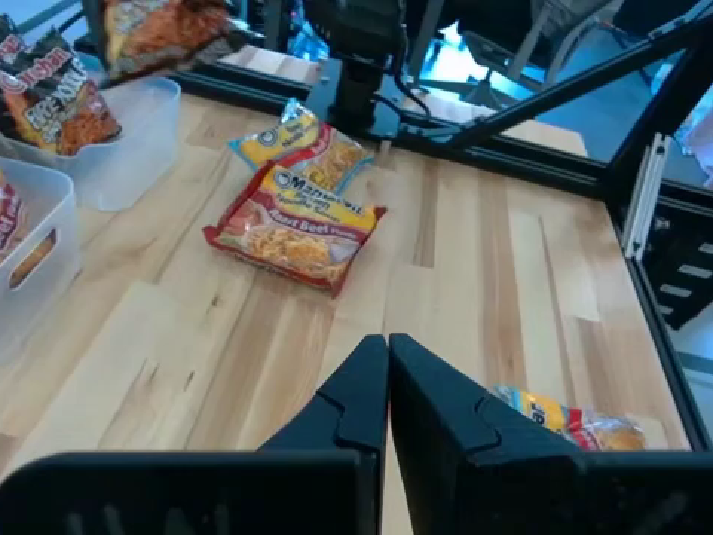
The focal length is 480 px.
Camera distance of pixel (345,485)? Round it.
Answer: 3 centimeters
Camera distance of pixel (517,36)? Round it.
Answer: 236 centimeters
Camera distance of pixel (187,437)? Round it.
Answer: 33 centimeters
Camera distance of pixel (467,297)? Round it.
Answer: 48 centimeters
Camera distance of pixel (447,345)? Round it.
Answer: 44 centimeters
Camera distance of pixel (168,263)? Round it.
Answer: 43 centimeters
